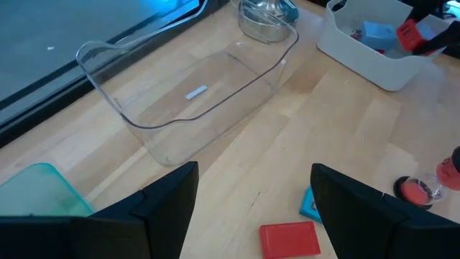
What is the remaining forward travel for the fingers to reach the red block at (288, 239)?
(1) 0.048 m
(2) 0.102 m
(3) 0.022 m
2
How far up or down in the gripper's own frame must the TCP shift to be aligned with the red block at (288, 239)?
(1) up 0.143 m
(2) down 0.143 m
2
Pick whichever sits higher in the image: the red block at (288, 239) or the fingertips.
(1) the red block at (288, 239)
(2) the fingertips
2
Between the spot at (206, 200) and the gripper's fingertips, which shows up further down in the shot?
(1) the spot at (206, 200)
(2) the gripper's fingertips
1
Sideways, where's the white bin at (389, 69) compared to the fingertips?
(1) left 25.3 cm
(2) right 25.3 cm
2
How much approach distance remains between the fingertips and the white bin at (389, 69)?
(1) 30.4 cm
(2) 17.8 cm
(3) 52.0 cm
1
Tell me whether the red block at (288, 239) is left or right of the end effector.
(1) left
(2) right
2
